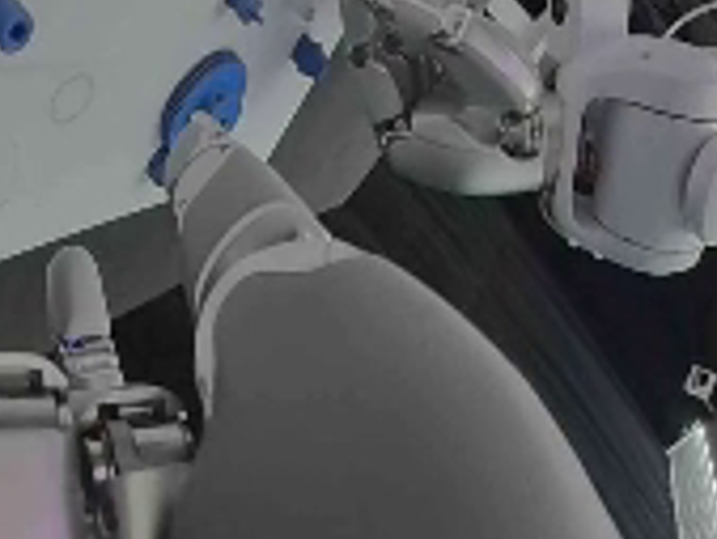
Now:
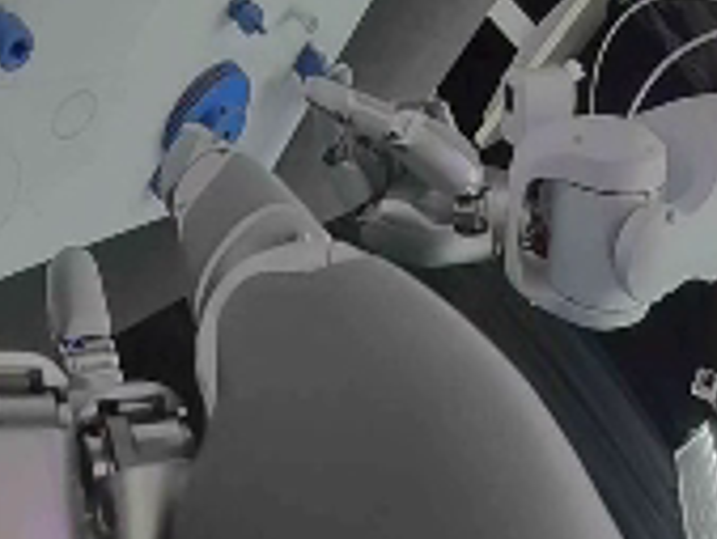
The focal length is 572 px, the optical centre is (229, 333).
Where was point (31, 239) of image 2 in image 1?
[31, 222]
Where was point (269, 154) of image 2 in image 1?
[266, 144]
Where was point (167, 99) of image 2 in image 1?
[165, 84]
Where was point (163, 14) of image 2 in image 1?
[161, 1]
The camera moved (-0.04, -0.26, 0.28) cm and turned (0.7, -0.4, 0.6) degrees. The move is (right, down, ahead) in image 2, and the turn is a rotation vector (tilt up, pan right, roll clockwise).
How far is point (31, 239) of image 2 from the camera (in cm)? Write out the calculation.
In image 1: (31, 222)
Lens distortion: too large to triangulate
Depth by eye ≈ 28.0 cm
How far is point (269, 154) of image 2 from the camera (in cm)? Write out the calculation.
In image 1: (266, 144)
Lens distortion: too large to triangulate
Depth by eye ≈ 44.5 cm
